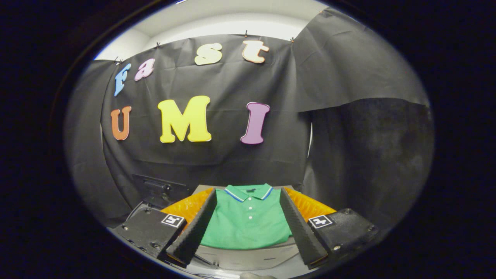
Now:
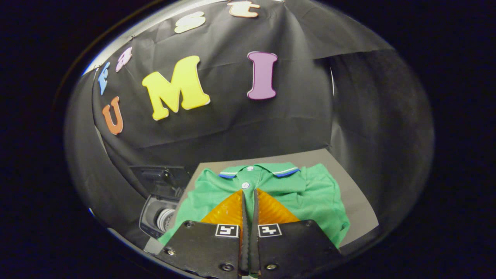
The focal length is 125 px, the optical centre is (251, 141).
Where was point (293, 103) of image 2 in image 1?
[276, 149]
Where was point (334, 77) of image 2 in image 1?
[313, 128]
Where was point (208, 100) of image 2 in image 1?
[209, 138]
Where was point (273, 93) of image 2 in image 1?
[261, 140]
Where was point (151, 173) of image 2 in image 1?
[154, 184]
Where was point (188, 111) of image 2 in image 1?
[191, 142]
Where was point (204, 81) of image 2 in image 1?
[209, 121]
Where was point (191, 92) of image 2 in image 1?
[197, 128]
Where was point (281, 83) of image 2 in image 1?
[269, 132]
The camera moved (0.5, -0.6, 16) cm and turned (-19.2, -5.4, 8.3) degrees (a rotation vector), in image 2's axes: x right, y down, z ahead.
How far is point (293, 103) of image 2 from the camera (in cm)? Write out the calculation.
Match in image 1: (276, 149)
Lens distortion: too large to triangulate
Depth: about 59.6 cm
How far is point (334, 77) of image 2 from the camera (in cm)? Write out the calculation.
Match in image 1: (313, 128)
Lens distortion: too large to triangulate
Depth: about 42.6 cm
